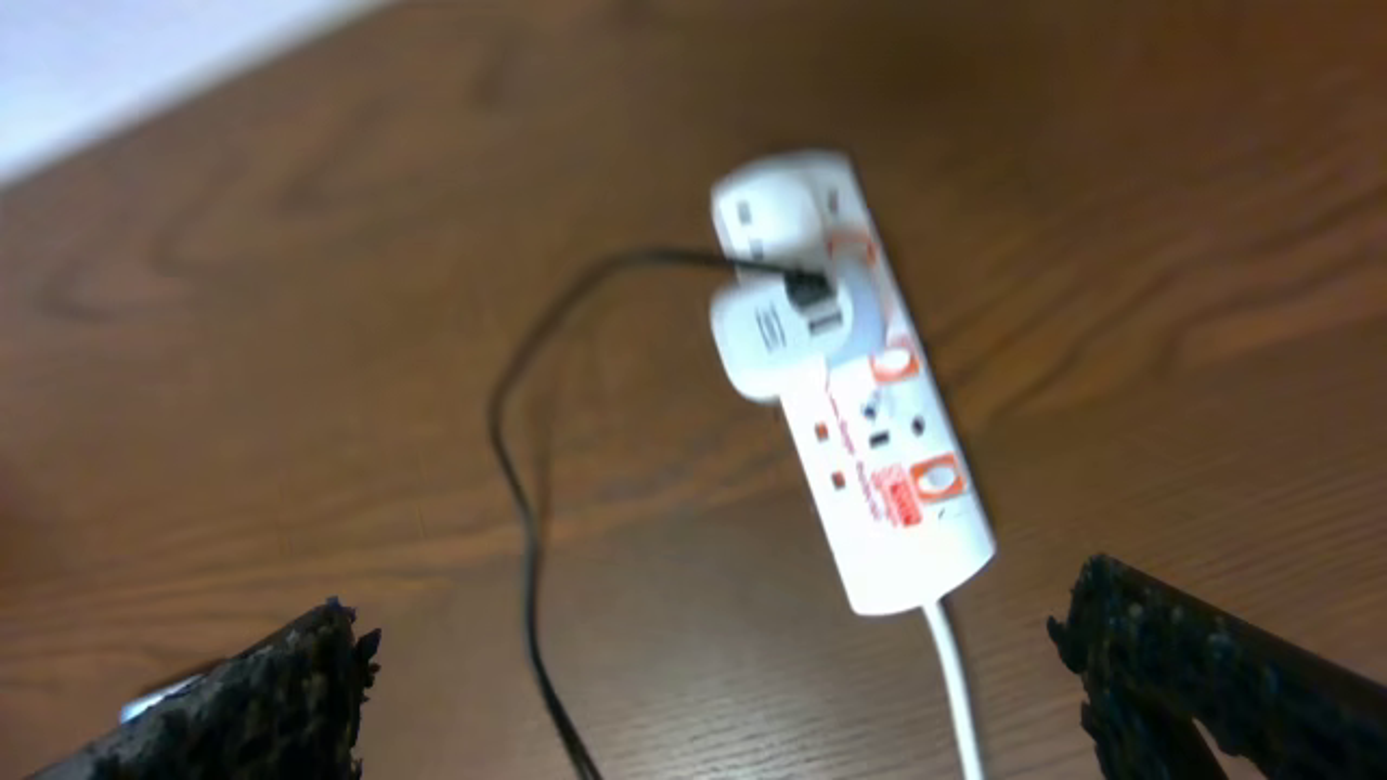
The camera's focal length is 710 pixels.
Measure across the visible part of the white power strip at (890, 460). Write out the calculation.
True span ≈ 6.7 cm
Endpoints: (813, 491), (954, 435)
Apparent span = √((954 - 813)² + (491 - 435)²) = 152 px
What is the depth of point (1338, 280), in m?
0.291
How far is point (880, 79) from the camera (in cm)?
34.6
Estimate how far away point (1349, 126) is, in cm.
29.7
